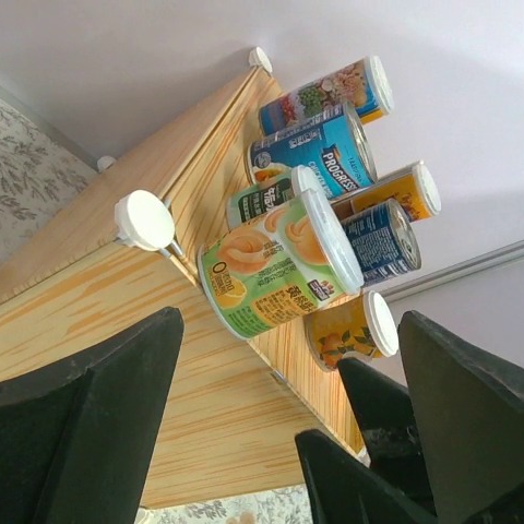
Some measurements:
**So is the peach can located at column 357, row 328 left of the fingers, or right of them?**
right

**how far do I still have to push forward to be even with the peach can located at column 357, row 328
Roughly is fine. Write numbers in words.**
one hundred thirty-one millimetres

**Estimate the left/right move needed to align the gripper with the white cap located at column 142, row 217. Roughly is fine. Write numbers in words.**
eighty-two millimetres left

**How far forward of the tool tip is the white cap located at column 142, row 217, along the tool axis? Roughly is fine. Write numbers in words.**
ninety-one millimetres

